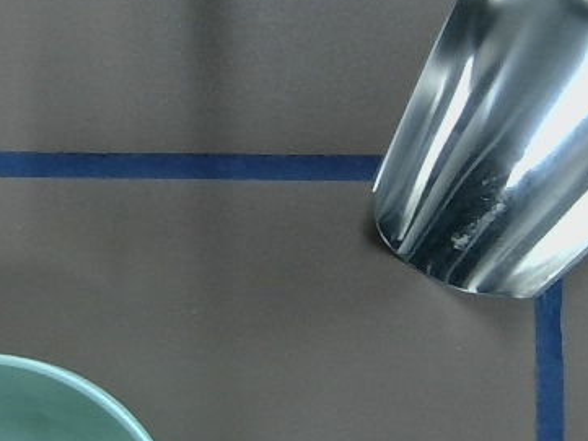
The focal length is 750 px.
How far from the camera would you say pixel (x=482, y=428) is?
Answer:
29.6 centimeters
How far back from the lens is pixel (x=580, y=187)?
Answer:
27.8 centimeters
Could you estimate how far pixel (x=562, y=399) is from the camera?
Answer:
29.7 centimeters
